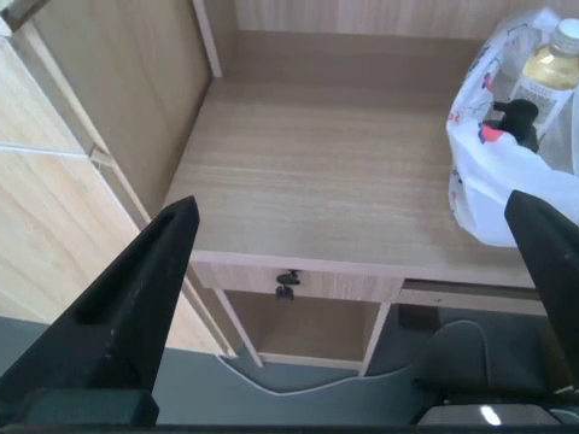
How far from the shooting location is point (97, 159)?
1.444ft

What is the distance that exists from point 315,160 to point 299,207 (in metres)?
0.08

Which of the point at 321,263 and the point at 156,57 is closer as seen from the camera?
the point at 321,263

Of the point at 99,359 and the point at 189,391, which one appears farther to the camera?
the point at 189,391

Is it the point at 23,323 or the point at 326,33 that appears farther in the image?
the point at 23,323

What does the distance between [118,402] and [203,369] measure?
3.742ft

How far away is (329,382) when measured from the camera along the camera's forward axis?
1.07 metres

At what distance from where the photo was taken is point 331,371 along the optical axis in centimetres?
108.5

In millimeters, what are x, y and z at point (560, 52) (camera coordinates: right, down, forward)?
(299, -182, 423)

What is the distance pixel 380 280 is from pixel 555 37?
1.133 ft

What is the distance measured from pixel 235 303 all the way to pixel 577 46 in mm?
635

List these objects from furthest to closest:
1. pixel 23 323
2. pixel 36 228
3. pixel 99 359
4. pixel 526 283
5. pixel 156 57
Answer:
pixel 23 323 > pixel 36 228 > pixel 156 57 > pixel 526 283 > pixel 99 359

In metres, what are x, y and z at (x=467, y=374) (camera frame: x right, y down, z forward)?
(0.486, 0.430, 1.048)

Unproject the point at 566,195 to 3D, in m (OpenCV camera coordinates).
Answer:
(0.291, -0.022, 0.400)

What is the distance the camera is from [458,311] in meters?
1.15

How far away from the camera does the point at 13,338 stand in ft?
4.01

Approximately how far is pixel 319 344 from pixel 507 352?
21.21 inches

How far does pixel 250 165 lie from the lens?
0.56 meters

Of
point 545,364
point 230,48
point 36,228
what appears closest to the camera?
point 36,228

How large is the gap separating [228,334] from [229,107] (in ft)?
1.96

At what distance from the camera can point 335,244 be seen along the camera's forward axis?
0.48m

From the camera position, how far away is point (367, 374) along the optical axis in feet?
3.51

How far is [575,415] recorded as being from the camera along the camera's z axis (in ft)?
3.20
